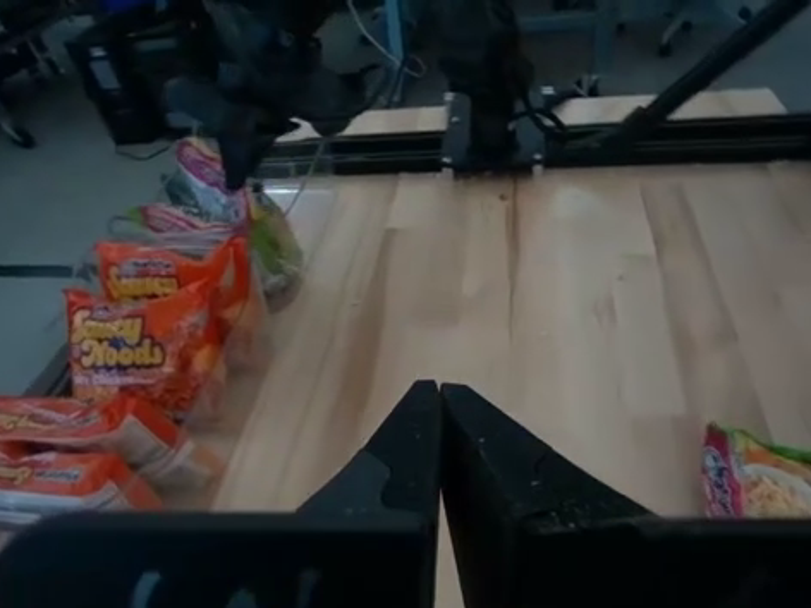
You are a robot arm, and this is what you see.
Checking alignment with the yellow-green Maruchan packet at (767, 480): does the arm go left or right?
Answer: Right.
Compute the up-down displacement of the yellow-green Maruchan packet at (767, 480) from the gripper's pointing axis in the gripper's frame. In meters, please. Round it.
Answer: Down by 0.16 meters.
Still short of the yellow-green Maruchan packet at (767, 480) after the jaws advance 0.1 meters straight ahead?
Answer: Yes.
